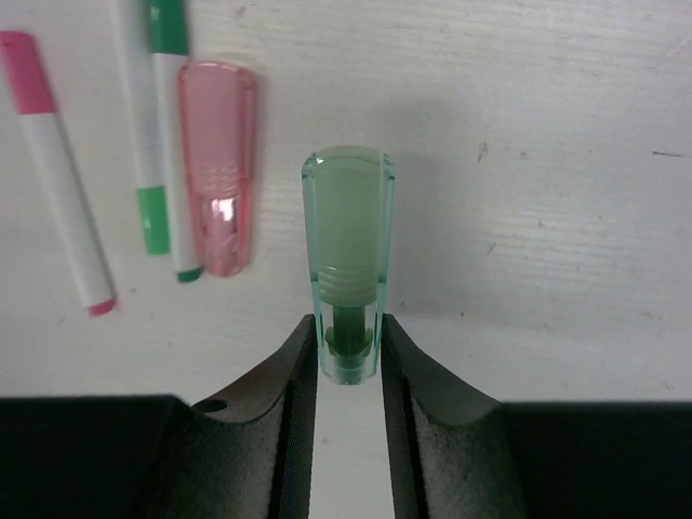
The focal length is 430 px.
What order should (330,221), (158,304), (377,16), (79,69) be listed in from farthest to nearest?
(158,304) > (79,69) > (377,16) > (330,221)

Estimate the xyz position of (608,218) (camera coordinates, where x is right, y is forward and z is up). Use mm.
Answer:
(95, 158, 18)

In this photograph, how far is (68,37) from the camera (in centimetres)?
16.5

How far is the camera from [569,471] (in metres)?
0.031

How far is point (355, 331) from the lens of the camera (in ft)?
0.461

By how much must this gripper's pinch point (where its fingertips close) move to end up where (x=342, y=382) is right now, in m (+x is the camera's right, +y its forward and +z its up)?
(-0.003, 0.001, -0.023)

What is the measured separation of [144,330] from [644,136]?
0.230m

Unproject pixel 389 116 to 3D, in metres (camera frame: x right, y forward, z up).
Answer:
(0.013, 0.157, 0.055)

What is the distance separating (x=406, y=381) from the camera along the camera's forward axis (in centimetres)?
8.7

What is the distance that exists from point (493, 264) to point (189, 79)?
13.6 cm

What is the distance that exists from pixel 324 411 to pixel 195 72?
161 millimetres

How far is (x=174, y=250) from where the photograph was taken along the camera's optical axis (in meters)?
0.186

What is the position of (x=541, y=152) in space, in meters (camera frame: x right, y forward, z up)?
(0.068, 0.153, 0.041)

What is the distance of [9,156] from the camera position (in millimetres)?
188

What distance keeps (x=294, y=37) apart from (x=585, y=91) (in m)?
0.103

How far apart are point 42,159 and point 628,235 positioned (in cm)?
23.7

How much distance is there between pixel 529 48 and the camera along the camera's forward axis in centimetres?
14.2

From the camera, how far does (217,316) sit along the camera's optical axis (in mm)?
202

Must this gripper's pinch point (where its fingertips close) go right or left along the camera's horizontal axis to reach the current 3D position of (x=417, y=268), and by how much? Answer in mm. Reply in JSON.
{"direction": "right", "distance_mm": 28}

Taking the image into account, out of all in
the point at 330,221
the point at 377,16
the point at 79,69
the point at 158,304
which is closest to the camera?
the point at 330,221

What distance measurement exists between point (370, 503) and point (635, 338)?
15.8 centimetres

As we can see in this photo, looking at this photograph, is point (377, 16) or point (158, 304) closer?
point (377, 16)

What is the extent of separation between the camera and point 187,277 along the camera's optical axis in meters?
0.189

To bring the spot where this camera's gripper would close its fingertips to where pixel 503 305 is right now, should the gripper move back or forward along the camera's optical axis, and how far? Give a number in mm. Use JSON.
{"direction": "forward", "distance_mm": 27}

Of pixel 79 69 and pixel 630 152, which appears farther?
pixel 79 69

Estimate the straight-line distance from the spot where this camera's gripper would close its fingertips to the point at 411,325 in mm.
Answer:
47

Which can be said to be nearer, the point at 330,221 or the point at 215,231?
the point at 330,221
